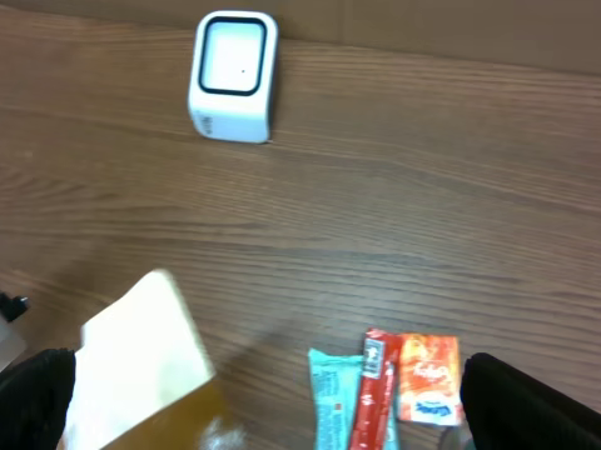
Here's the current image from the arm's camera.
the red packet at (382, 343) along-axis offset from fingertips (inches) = 8.5
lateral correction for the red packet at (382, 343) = right
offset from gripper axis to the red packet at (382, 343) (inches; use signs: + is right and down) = 4.0, 7.0
